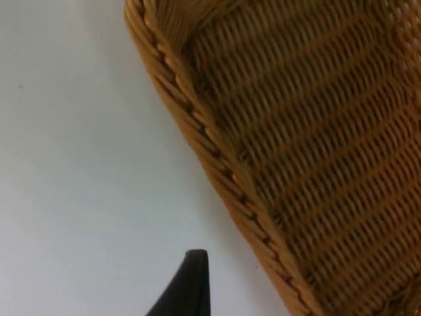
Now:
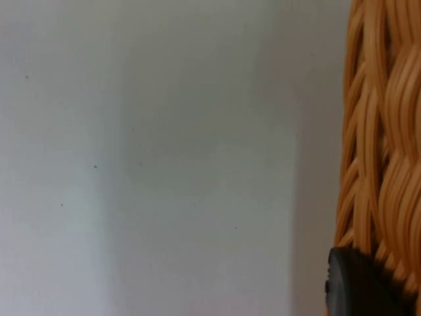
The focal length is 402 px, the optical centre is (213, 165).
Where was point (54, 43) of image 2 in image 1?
out of view
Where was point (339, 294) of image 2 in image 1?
on the gripper
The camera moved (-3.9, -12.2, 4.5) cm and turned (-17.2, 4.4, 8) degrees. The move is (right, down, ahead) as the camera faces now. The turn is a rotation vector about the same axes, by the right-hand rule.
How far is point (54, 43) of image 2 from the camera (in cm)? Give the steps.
Same point in image 1: out of view, so can't triangulate
Estimated depth ≈ 15.3 cm
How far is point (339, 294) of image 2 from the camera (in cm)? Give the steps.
Same point in image 1: it moves with the camera, so can't triangulate
Estimated depth ≈ 11.4 cm
